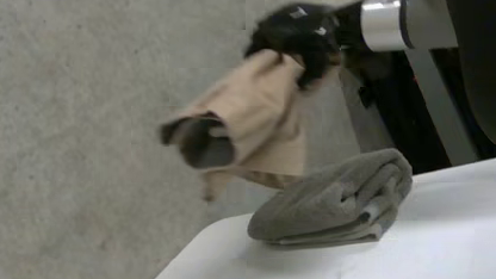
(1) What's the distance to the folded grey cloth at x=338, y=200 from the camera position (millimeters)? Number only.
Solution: 604
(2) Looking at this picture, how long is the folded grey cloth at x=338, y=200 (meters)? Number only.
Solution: 0.240
